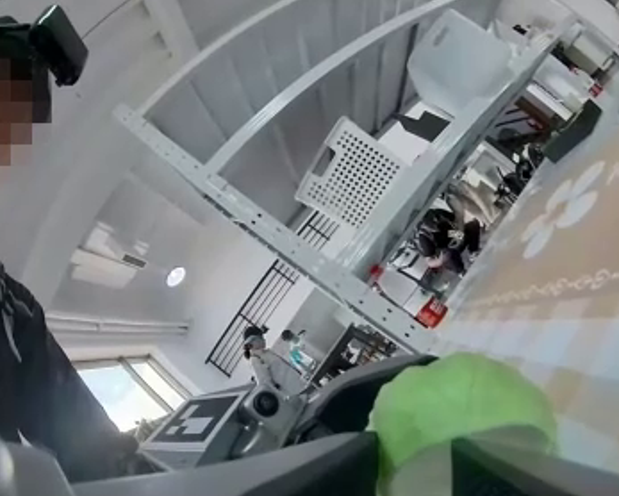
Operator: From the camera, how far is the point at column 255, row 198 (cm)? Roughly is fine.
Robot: Close to 96 cm.
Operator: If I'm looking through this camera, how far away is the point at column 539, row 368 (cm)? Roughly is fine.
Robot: About 13 cm from the camera.
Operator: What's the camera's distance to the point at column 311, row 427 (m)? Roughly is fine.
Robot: Maybe 0.16 m.
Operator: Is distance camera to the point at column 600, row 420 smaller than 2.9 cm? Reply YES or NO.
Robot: NO
